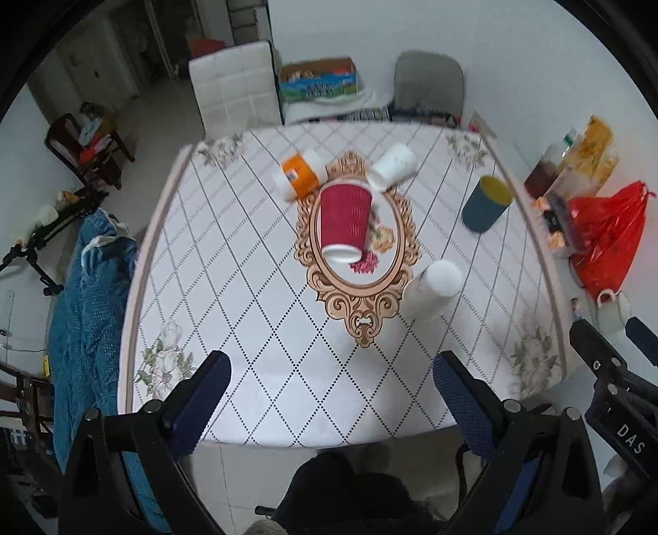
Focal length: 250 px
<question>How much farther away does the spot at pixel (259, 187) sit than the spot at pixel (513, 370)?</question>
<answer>148 millimetres</answer>
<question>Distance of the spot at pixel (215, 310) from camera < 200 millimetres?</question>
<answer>No</answer>
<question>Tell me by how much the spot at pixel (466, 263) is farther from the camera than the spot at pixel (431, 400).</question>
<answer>85 millimetres</answer>
